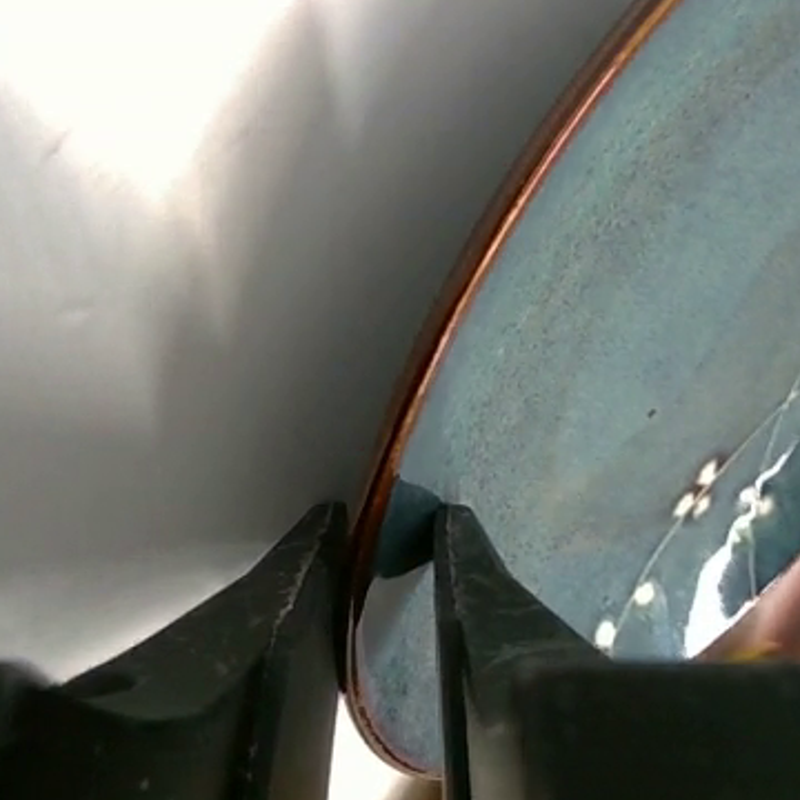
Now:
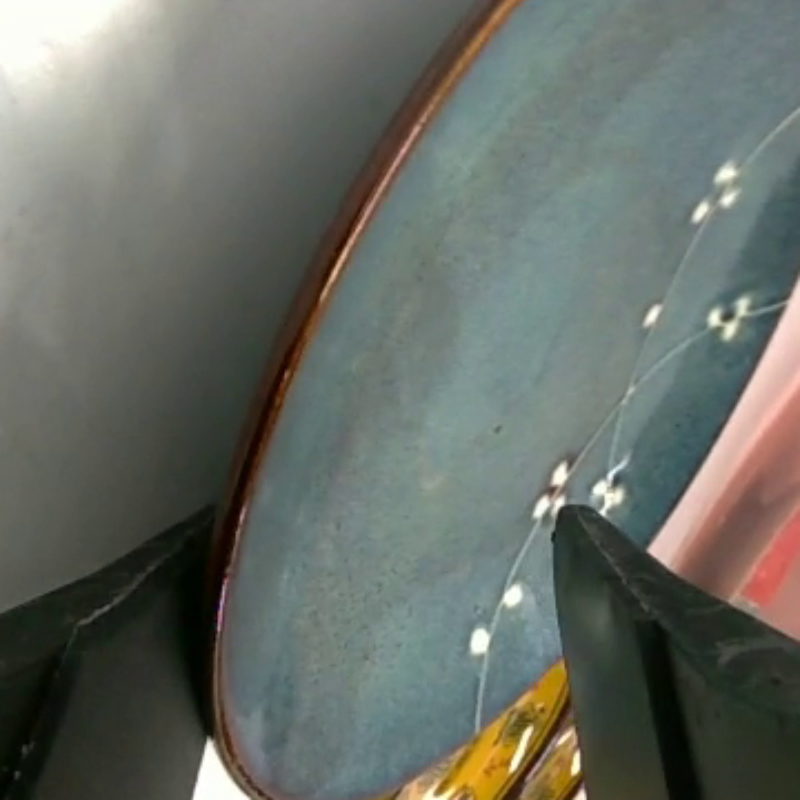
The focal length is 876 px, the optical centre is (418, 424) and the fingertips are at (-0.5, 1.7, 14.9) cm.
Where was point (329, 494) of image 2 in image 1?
[477, 451]
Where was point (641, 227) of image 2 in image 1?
out of view
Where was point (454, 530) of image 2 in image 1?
[594, 512]
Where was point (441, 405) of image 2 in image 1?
[597, 378]
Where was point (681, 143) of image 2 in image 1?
out of view
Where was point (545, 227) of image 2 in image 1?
[727, 203]
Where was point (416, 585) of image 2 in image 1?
[549, 564]
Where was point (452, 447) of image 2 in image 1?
[602, 425]
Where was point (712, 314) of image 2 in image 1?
out of view
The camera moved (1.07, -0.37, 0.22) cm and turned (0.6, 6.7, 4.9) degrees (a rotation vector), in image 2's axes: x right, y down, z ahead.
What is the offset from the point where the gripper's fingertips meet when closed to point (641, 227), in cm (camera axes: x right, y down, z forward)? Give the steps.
Same point in image 1: out of view, so can't triangulate
Estimated depth ≈ 19.3 cm
Right of the camera = (x − centre x) × depth ÷ focal length = (641 − 418) × 19.3 ÷ 876 = 4.9 cm
Down from the camera = (y − centre y) × depth ÷ focal length = (227 − 424) × 19.3 ÷ 876 = -4.3 cm
From the fingertips = (right, down, depth) − fingertips = (4.9, -4.3, 19.3) − (-0.5, 1.7, 14.9) = (5.4, -6.0, 4.4) cm
Between the fingers? no
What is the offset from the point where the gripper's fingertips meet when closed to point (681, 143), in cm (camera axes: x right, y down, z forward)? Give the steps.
Same point in image 1: out of view, so can't triangulate
Estimated depth ≈ 18.2 cm
Right of the camera = (x − centre x) × depth ÷ focal length = (681 − 418) × 18.2 ÷ 876 = 5.5 cm
Down from the camera = (y − centre y) × depth ÷ focal length = (143 − 424) × 18.2 ÷ 876 = -5.8 cm
From the fingertips = (right, down, depth) − fingertips = (5.5, -5.8, 18.2) − (-0.5, 1.7, 14.9) = (6.0, -7.5, 3.3) cm
Between the fingers? no
